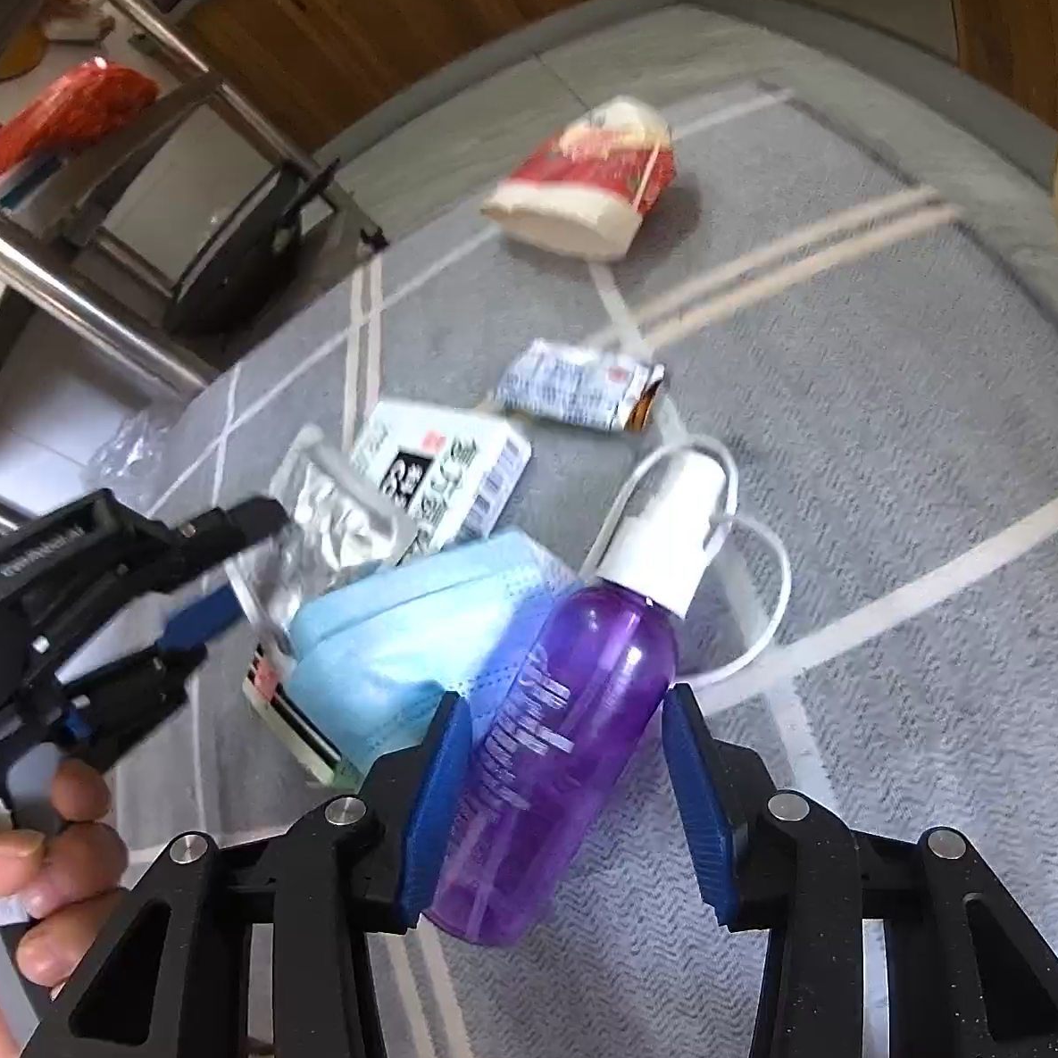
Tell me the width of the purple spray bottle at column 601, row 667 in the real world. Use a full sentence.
Width-wise, the purple spray bottle at column 601, row 667 comes in at 2.9 centimeters.
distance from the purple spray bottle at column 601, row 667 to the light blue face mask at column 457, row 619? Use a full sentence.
The 3D distance between the purple spray bottle at column 601, row 667 and the light blue face mask at column 457, row 619 comes to 3.8 centimeters.
